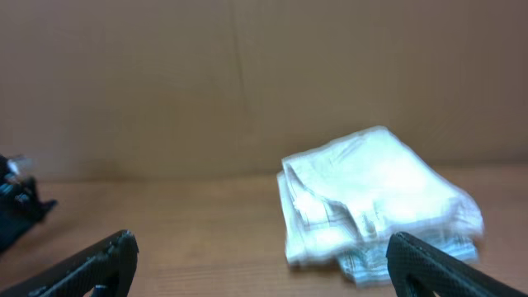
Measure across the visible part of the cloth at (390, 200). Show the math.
Physical size: about 27.7 cm
Edge pixels: (286, 227), (453, 185)
Apparent size = sqrt((453 - 286)^2 + (227 - 185)^2) = 172 px
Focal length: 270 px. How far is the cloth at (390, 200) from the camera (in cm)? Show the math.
Depth = focal length * physical size / apparent size = 270 * 27.7 / 172 = 43.5 cm
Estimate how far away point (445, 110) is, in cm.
54.7
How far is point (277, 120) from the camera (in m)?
0.598
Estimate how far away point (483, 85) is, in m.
0.514
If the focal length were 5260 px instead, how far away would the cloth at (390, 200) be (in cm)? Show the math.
Depth = focal length * physical size / apparent size = 5260 * 27.7 / 172 = 847.1 cm
